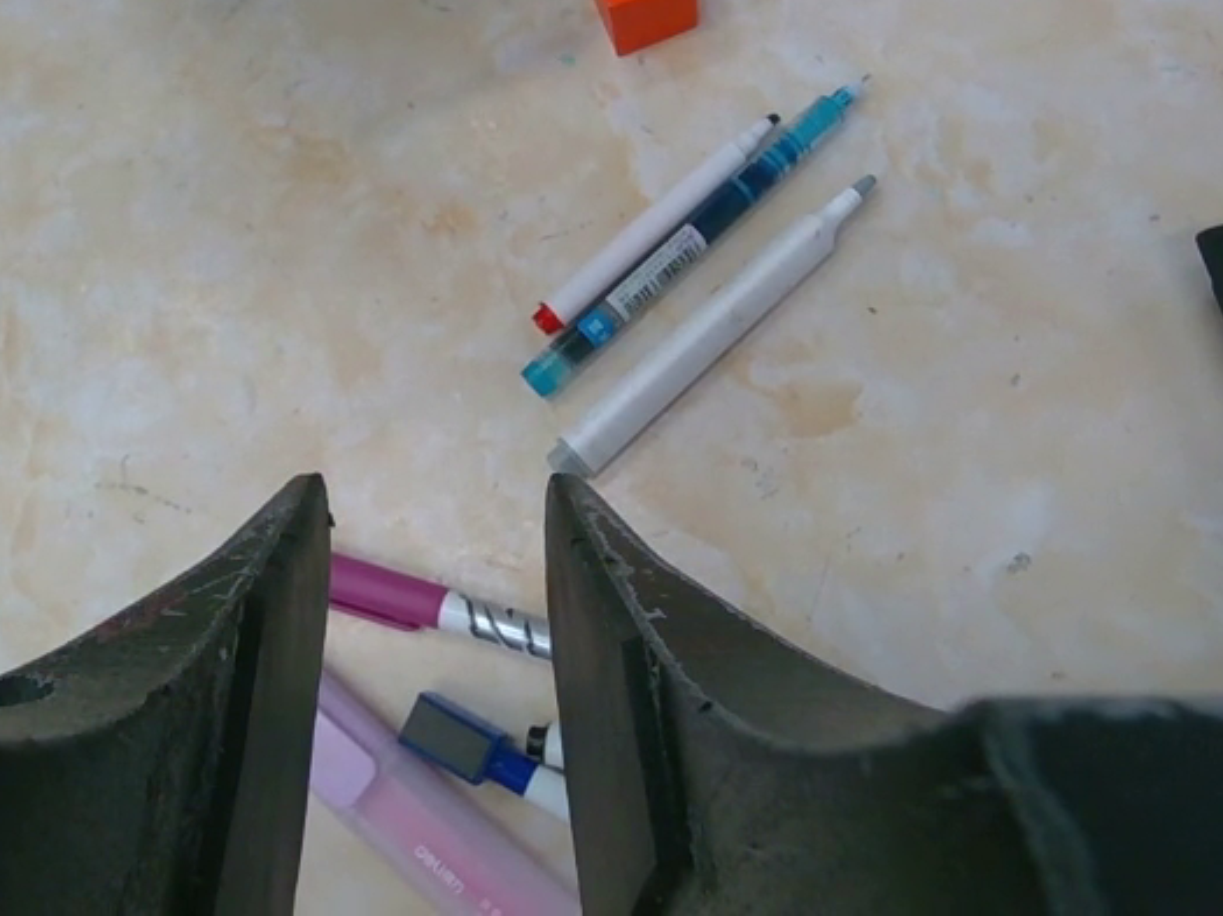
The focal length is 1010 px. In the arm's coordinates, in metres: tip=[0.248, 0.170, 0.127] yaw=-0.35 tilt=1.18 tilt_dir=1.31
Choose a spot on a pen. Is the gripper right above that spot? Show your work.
Pen: at (562, 357)
Spot straight below the gripper: (539, 578)
Gap right in the image ~ 0.010 m
Gap up in the image ~ 0.056 m
Image right, in the arm's axes = (cos(yaw), sin(yaw)) = (cos(-0.35), sin(-0.35)) = (0.939, -0.343)
Image up, in the arm's axes = (-sin(yaw), cos(yaw)) = (0.343, 0.939)
Move = gap right * image right + gap up * image up = 0.010 * (0.939, -0.343) + 0.056 * (0.343, 0.939) = (0.029, 0.049) m
New position = tip + move = (0.248, 0.170) + (0.029, 0.049) = (0.277, 0.219) m
Distance to move = sqrt(0.029**2 + 0.049**2) = 0.057 m
Lined up (within 0.02 m)? 0.057 >= 0.02, so no
